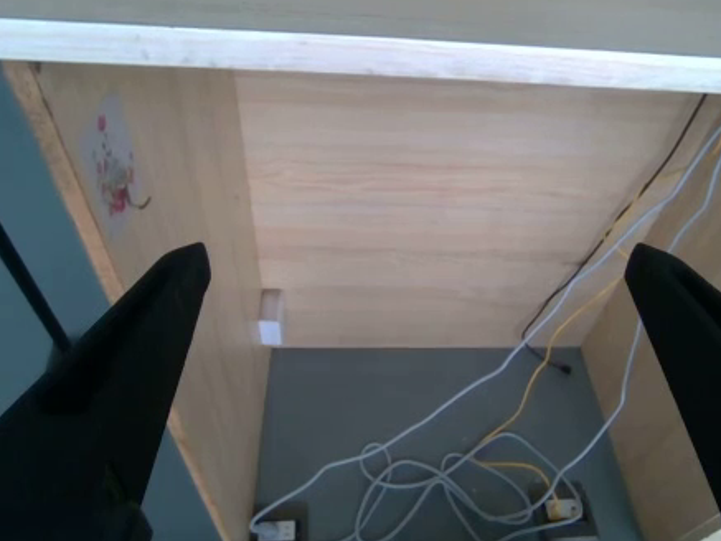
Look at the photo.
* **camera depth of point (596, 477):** 115 cm
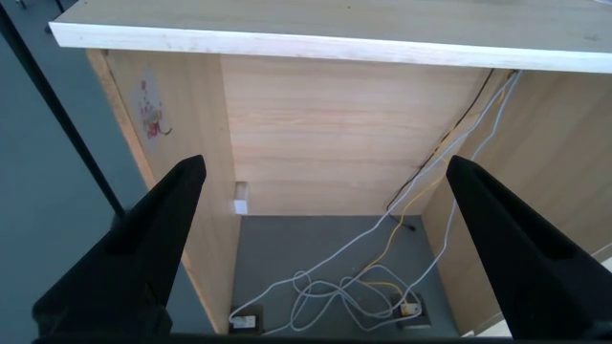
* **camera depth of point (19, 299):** 108 cm
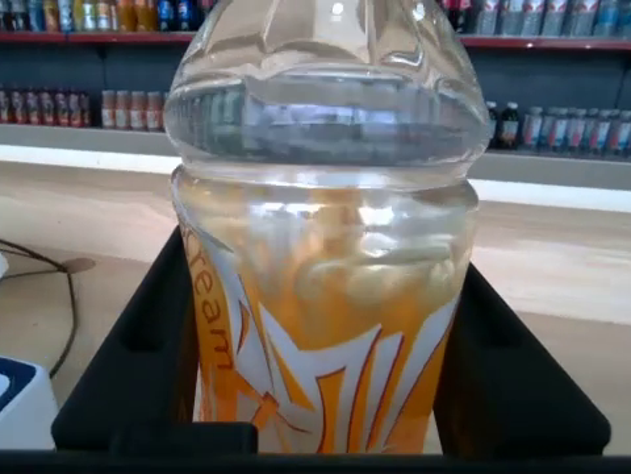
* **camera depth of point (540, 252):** 48 cm
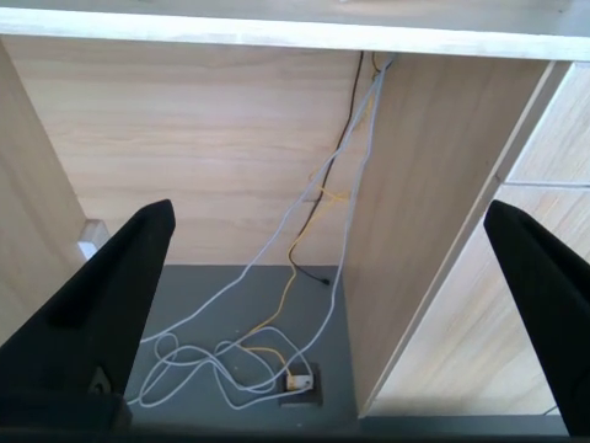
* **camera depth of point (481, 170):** 48 cm
